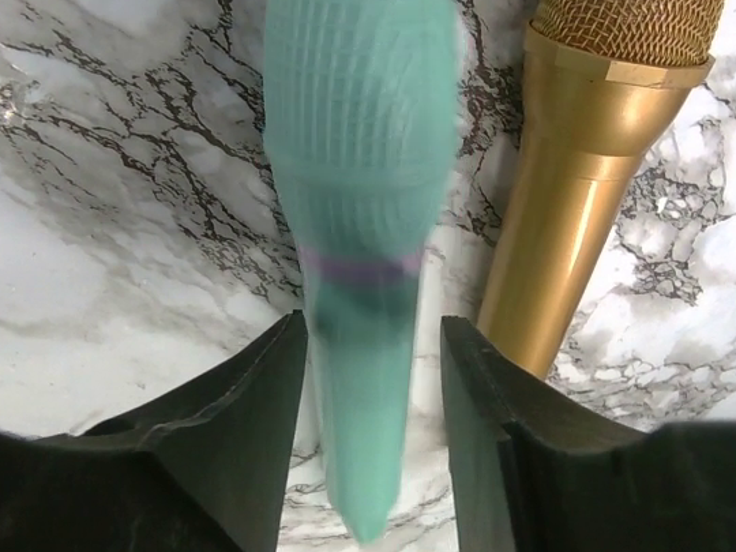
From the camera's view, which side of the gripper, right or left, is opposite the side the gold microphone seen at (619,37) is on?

left

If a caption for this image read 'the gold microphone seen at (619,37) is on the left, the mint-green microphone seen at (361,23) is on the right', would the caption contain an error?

yes

